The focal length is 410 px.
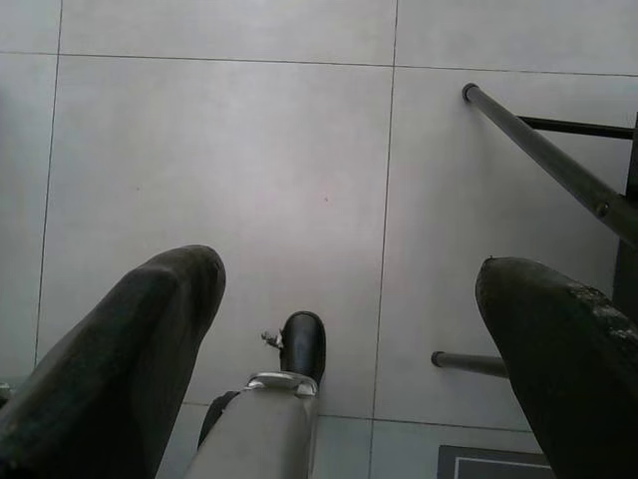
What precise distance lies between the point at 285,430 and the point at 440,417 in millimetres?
475

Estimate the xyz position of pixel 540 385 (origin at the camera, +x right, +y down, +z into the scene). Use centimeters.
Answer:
(4.2, 2.9, 7.7)

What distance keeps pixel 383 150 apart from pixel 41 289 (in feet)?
2.031

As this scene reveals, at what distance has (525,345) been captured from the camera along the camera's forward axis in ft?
0.265

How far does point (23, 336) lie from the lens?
69.2 centimetres

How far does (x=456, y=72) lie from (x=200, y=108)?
1.364 feet

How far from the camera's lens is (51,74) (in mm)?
676

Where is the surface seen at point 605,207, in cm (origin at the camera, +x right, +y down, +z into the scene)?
(21.1, -2.0, 29.6)

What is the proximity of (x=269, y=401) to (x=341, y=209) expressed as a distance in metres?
0.401

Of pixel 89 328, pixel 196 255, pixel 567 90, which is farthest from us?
pixel 567 90

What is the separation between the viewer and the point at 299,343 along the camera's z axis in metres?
0.622

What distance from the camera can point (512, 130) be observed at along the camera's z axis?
1.449 feet

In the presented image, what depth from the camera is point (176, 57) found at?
66.1 cm

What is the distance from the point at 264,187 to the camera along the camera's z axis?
2.142ft

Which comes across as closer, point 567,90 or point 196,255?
point 196,255

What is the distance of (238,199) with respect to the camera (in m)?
0.654

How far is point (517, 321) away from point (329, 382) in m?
0.605

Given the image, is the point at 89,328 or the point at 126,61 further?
the point at 126,61

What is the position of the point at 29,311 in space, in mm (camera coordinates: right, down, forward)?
(-496, 131, 687)

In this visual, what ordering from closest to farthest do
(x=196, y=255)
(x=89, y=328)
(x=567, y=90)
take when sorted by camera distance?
(x=89, y=328) → (x=196, y=255) → (x=567, y=90)

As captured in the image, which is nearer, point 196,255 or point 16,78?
point 196,255

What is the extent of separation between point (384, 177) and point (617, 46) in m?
0.418

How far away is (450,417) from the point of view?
638 millimetres
